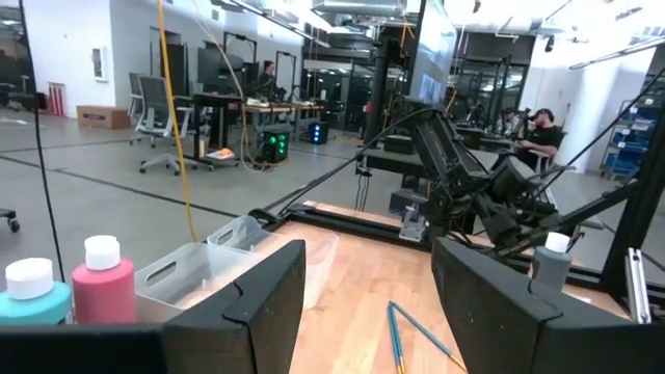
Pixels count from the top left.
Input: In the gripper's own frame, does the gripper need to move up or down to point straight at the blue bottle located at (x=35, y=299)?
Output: down
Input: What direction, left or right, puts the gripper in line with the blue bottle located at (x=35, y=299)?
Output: left
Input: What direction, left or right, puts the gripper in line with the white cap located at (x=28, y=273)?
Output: left
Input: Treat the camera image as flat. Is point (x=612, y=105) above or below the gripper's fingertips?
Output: above
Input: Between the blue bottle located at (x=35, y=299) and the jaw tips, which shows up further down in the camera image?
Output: the blue bottle located at (x=35, y=299)
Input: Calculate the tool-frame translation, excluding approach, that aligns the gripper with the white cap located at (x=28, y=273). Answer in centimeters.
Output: left 25.1cm, down 9.5cm
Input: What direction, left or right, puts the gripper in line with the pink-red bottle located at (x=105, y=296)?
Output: left
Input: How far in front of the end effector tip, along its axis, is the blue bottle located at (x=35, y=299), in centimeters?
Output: 12.2cm
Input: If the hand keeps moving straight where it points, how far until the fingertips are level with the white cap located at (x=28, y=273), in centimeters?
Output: 12.6cm
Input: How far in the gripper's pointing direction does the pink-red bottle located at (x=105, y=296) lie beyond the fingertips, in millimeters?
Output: 161mm
